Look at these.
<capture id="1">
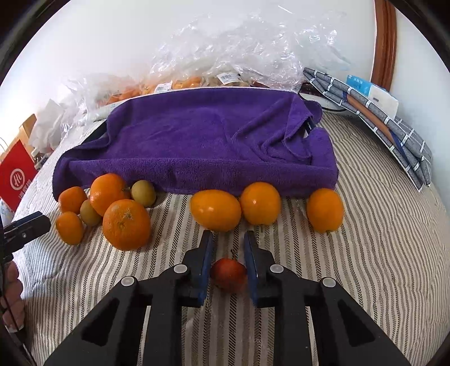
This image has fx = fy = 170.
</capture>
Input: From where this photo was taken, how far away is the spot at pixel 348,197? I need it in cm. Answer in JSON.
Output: {"value_cm": 14.7}
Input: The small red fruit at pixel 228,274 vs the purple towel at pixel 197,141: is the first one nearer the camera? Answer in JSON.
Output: {"value": true}
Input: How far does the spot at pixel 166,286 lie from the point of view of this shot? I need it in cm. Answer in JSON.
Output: {"value_cm": 6.4}
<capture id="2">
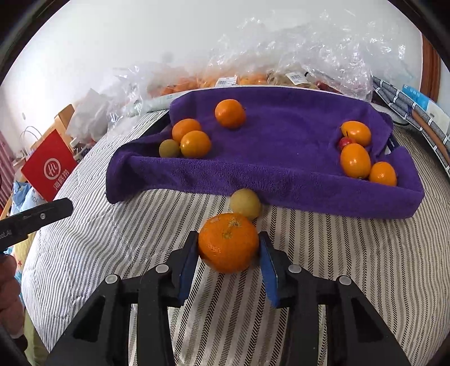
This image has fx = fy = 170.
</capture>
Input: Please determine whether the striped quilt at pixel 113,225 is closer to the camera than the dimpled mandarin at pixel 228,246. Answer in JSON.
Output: {"value": false}
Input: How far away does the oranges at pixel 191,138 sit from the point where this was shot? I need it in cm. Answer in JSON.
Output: {"value_cm": 18.0}
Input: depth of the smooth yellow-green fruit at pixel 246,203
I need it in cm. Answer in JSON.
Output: {"value_cm": 12.8}
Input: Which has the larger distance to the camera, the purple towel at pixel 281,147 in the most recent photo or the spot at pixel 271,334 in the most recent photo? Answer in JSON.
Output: {"value": "purple towel at pixel 281,147 in the most recent photo"}
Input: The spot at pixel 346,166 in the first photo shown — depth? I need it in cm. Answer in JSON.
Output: {"value_cm": 17.7}
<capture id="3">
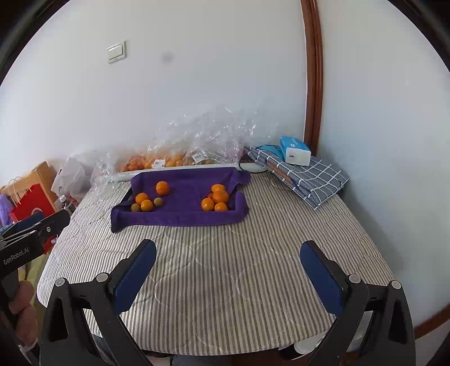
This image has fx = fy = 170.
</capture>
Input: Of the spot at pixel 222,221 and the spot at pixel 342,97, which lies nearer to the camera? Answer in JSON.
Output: {"value": "spot at pixel 222,221"}
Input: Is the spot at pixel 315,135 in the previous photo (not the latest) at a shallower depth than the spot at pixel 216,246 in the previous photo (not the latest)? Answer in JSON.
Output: {"value": false}
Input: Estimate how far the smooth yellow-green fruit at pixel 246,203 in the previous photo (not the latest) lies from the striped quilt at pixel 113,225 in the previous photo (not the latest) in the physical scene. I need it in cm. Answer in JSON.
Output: {"value_cm": 14.8}
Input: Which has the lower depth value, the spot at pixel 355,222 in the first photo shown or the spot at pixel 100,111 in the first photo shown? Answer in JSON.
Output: {"value": "spot at pixel 355,222 in the first photo shown"}
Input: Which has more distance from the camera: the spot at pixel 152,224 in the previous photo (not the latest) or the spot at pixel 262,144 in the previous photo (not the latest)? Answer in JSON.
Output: {"value": "spot at pixel 262,144 in the previous photo (not the latest)"}
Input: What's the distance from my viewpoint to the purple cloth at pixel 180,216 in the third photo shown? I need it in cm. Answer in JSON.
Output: {"value_cm": 38.1}
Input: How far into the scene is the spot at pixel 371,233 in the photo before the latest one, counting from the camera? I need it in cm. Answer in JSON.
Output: {"value_cm": 10.7}
